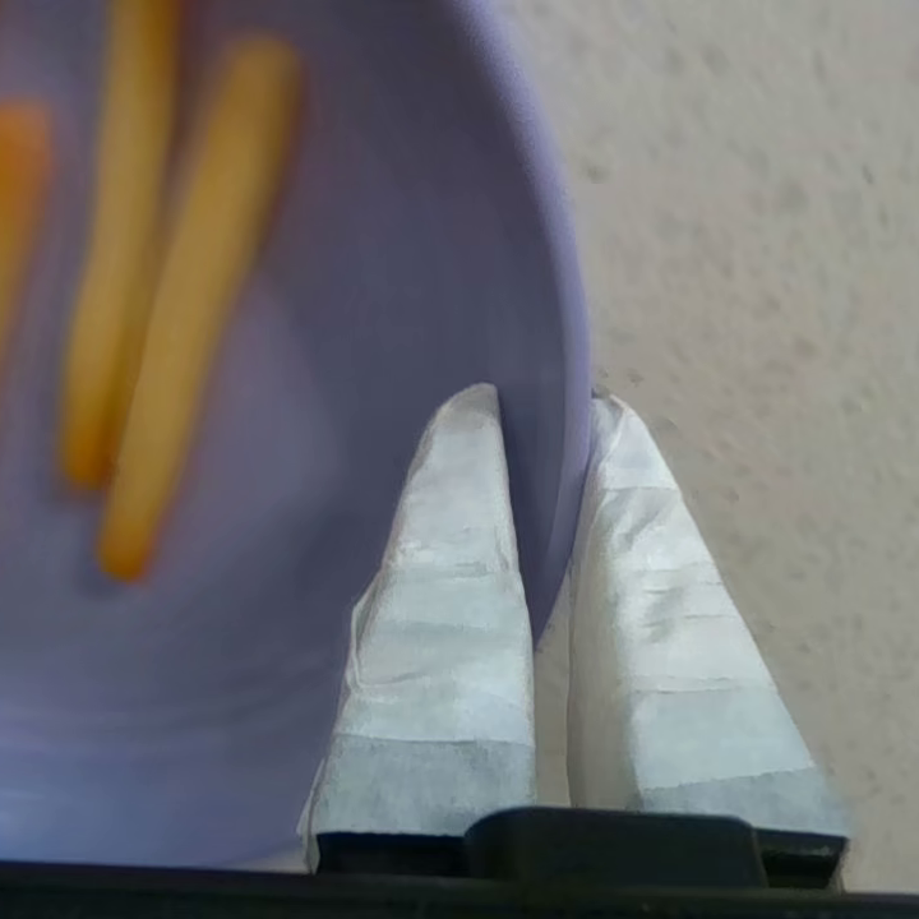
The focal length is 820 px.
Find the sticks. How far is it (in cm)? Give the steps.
Pixel: (185, 295)
Endpoints: (154, 297), (230, 318)
Size in pixels = √((230 − 154)² + (318 − 297)²) = 79 px
Actual size ≈ 1.3 cm
Distance from the camera = focal length × actual size ÷ size in pixels = 820 × 1.3 ÷ 79 = 13.5 cm
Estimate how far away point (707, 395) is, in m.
0.135
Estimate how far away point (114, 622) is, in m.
0.168
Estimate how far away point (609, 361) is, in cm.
13.2
